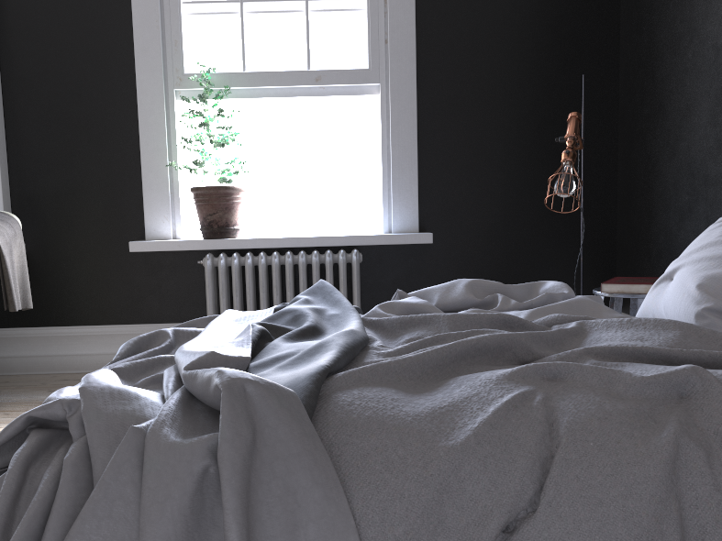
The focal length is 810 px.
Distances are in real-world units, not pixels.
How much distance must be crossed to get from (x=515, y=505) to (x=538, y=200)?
4355 mm

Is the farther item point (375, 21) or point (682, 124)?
point (375, 21)

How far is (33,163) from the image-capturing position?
553 cm

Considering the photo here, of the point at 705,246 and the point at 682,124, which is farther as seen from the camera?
the point at 682,124

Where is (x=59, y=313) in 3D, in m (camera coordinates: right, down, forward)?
(-2.10, 0.30, 5.61)

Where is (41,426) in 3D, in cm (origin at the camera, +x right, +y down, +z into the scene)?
(-70, 34, 175)

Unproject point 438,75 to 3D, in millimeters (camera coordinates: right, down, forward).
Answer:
(525, -1312, 5594)

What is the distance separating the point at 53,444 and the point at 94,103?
4.28 metres

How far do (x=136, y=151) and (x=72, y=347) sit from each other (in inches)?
56.3

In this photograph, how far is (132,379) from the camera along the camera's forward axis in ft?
6.75

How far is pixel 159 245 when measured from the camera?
5309 mm

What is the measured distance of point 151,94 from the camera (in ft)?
17.7

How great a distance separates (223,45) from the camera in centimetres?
544

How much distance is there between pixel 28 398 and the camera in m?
4.84

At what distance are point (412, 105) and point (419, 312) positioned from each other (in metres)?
2.91

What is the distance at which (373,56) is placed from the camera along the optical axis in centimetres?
546

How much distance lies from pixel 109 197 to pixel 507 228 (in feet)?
9.01

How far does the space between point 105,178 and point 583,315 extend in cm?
392

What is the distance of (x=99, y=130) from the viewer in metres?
5.53

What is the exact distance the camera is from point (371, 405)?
5.60 ft

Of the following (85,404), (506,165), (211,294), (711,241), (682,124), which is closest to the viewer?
(85,404)

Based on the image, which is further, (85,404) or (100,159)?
(100,159)

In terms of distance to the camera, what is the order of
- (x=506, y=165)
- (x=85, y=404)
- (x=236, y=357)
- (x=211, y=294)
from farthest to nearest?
(x=506, y=165), (x=211, y=294), (x=236, y=357), (x=85, y=404)
